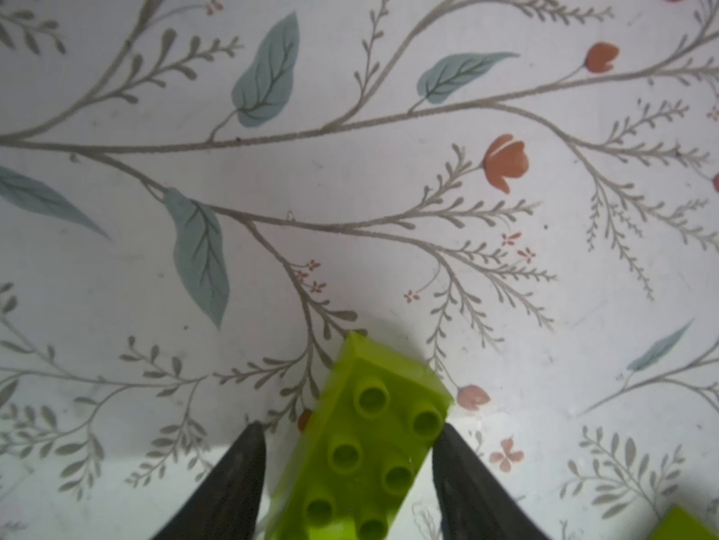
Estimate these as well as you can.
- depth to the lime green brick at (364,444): 81 millimeters
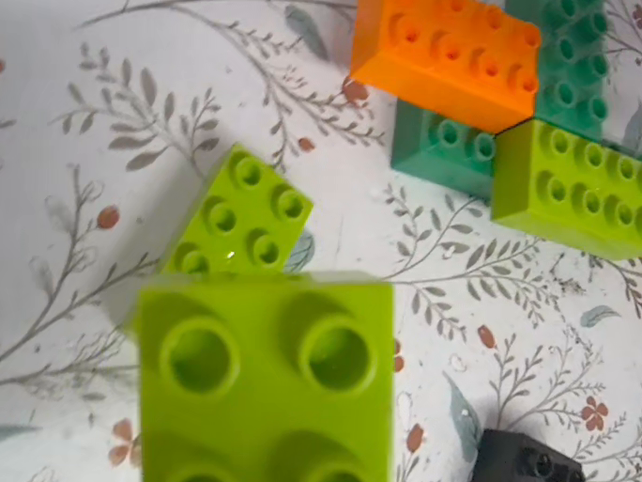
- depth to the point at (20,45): 184 millimeters
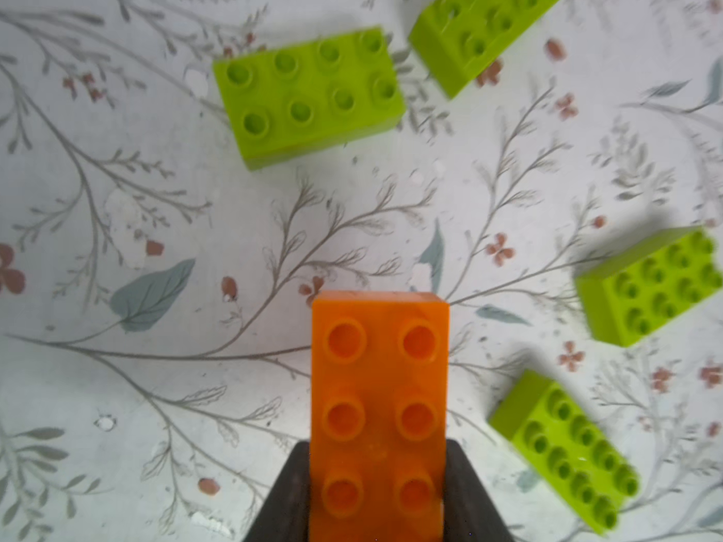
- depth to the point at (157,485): 131 millimeters
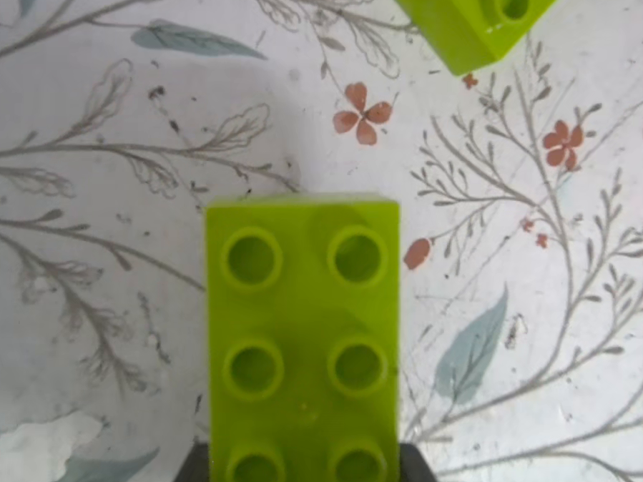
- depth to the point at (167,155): 104 millimeters
